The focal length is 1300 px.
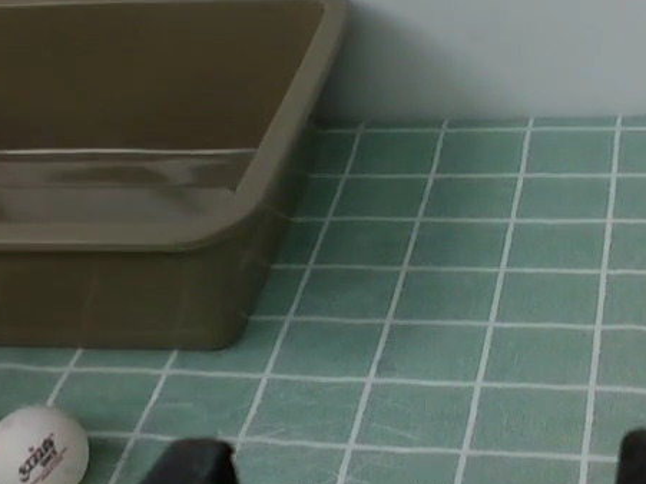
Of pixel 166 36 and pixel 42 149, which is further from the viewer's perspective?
pixel 42 149

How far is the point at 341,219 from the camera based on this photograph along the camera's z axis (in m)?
0.675

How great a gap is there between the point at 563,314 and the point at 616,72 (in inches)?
6.89

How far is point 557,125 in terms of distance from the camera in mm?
713

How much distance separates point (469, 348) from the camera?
1.889 ft

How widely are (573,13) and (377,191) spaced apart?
0.462 ft

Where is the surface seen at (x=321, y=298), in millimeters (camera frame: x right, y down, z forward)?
(-1, 27, 623)

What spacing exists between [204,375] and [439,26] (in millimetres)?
241

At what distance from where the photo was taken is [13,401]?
1.971ft

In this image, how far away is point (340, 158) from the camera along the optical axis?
2.370 ft

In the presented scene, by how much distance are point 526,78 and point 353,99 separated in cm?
10.1

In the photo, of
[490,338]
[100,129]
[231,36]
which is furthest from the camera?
[100,129]

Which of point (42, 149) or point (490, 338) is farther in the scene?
point (42, 149)

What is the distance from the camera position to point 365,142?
2.402ft

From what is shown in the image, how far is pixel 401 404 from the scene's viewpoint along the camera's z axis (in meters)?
0.556

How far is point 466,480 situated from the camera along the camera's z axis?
0.514m

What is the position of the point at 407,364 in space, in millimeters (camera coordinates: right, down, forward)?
(38, 54, 576)

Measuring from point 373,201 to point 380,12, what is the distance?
0.107 metres

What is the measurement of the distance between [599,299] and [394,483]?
0.452 ft

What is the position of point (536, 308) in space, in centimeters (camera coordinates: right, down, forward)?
(9.7, 3.0, 59.0)

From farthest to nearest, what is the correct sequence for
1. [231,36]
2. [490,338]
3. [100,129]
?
1. [100,129]
2. [231,36]
3. [490,338]

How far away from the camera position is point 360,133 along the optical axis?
73.9 cm
